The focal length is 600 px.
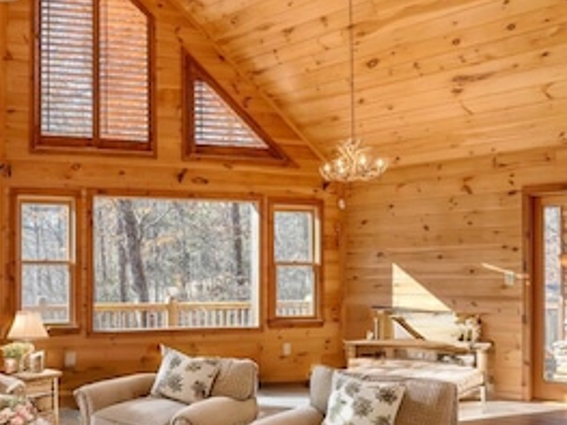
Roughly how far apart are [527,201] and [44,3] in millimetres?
5517

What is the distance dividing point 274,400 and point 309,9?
12.8 feet

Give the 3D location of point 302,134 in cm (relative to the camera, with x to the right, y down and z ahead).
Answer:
(16, -91, 764)

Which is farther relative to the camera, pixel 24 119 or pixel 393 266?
pixel 393 266

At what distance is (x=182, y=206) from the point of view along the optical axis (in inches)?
309

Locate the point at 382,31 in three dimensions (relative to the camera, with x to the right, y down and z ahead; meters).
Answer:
(0.83, -1.63, 6.04)

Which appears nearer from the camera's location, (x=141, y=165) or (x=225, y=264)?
(x=141, y=165)

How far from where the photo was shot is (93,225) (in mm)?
6196

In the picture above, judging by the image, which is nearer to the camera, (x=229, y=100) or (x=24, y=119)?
(x=24, y=119)

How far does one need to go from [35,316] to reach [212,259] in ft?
11.0

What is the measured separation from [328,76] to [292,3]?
3.06 feet

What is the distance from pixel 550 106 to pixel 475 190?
1.22m

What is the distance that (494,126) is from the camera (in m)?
6.77

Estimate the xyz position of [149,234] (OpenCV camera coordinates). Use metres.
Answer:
(-1.80, 0.29, 7.77)

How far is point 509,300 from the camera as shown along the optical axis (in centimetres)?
706

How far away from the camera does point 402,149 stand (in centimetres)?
743

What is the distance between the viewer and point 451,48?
600cm

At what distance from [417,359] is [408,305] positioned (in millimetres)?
656

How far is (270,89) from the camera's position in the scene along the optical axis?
727 cm

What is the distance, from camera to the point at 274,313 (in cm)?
728

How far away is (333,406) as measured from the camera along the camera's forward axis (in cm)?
349
